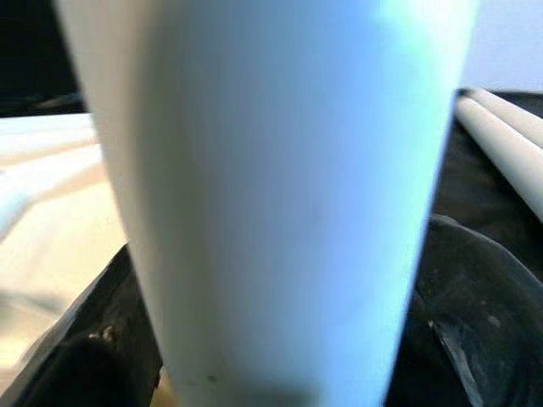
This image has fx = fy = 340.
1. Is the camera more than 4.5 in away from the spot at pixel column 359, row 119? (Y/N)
N
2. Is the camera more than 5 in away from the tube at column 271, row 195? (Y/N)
N
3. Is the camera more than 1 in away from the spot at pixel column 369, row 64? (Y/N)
Y
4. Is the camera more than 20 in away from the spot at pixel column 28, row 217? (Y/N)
N
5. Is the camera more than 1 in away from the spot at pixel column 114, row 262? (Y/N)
Y
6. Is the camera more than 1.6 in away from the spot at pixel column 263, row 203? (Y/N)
Y
